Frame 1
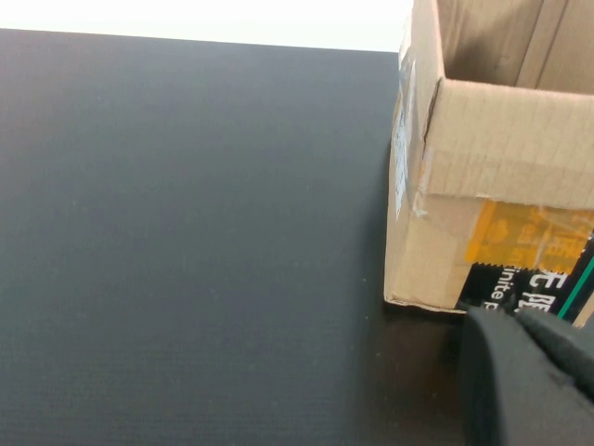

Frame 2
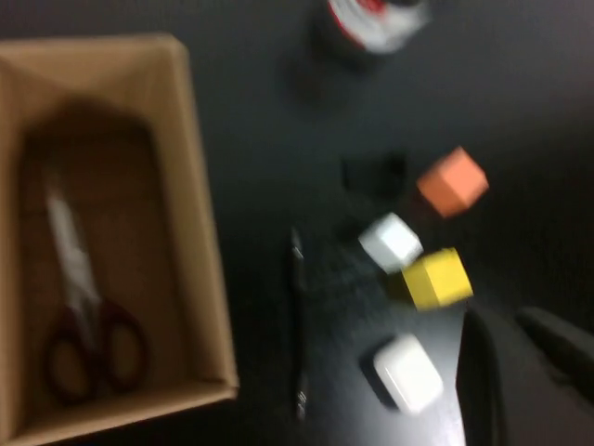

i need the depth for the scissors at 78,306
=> About 398mm
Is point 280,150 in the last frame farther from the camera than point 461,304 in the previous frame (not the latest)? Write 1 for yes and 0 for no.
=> 1
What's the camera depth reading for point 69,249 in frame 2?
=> About 405mm
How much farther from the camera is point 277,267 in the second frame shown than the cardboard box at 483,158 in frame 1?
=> 226mm
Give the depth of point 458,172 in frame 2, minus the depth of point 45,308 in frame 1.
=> 186mm
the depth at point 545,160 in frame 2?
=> About 569mm
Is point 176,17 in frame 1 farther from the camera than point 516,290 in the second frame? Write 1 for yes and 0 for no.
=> 1
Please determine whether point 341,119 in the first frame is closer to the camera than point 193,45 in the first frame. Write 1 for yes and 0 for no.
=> 1
